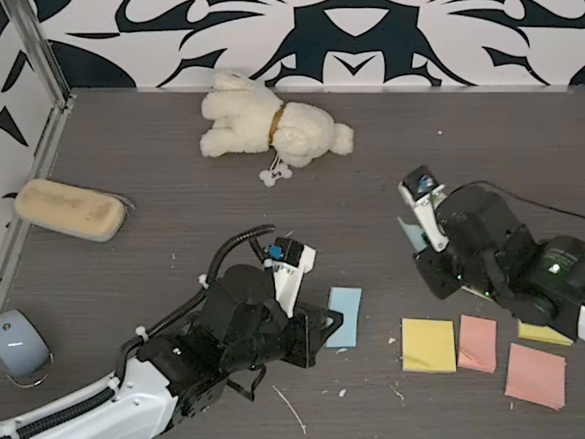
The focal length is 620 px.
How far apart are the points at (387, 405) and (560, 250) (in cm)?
40.5
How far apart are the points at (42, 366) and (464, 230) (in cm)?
62.4
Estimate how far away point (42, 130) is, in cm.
122.2
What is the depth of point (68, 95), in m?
1.244
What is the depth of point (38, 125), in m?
1.219
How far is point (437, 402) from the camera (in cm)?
85.4
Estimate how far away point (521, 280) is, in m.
0.567
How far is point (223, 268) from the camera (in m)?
0.641
